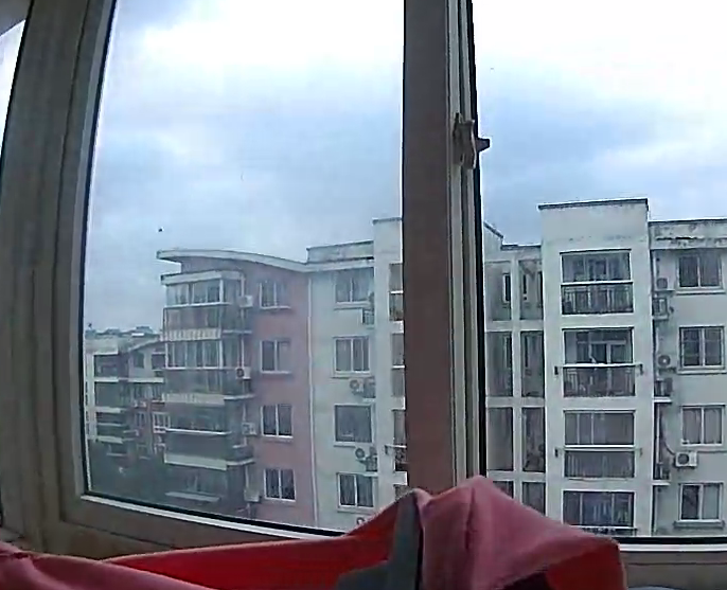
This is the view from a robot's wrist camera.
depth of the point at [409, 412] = 0.726 m
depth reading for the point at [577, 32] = 0.717 m
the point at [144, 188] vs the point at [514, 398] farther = The point at [144, 188]
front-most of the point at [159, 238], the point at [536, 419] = The point at [536, 419]
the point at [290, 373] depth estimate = 0.829 m
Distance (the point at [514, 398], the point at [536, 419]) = 0.035 m
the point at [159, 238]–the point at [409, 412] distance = 0.478 m
